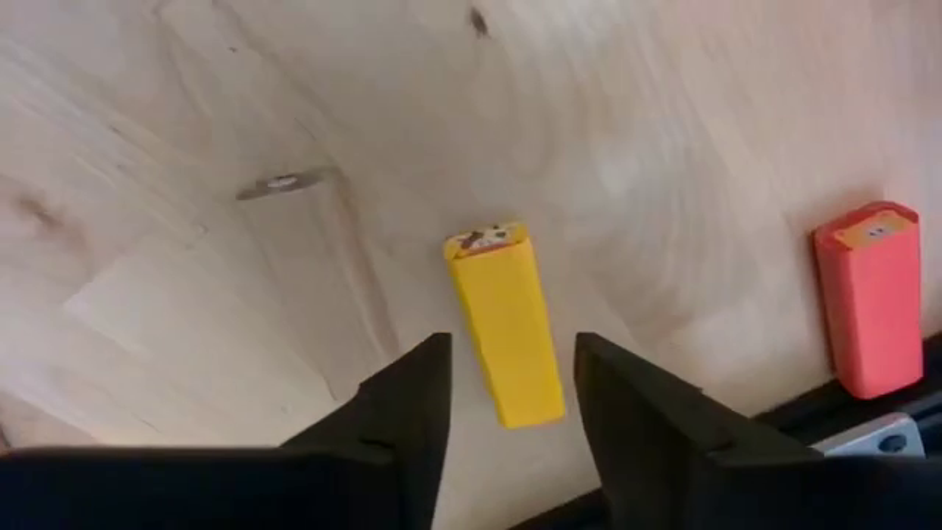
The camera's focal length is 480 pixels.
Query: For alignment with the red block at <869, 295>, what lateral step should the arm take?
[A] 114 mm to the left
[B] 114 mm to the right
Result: [B] 114 mm to the right
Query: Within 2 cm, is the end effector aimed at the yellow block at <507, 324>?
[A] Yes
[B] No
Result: [A] Yes
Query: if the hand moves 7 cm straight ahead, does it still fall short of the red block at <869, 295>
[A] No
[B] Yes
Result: [A] No
